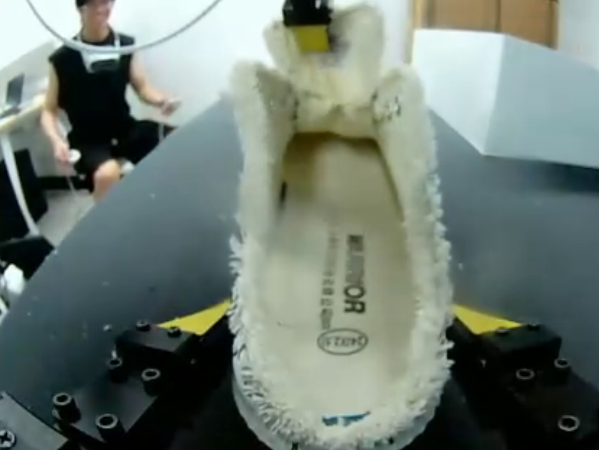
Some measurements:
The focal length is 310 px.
Prompt: pixel (501,345) further from lens than pixel (239,293)
Response: No

Prompt: Length of the straight line joining pixel (317,31) and pixel (582,361) (inches)? Round it.
Response: 9 inches

Prompt: the depth at pixel (317,31) (inches)? Round it.
Response: 6 inches

Prompt: Which one's further back, pixel (333,249) or pixel (136,293)?
Response: Pixel (136,293)

Prompt: What depth would a depth sensor at the camera report for pixel (582,361) (inches)? Round it.
Response: 4 inches

Prompt: what's the real distance pixel (239,293) to pixel (136,293)
[inches] Round it.
Response: 4 inches

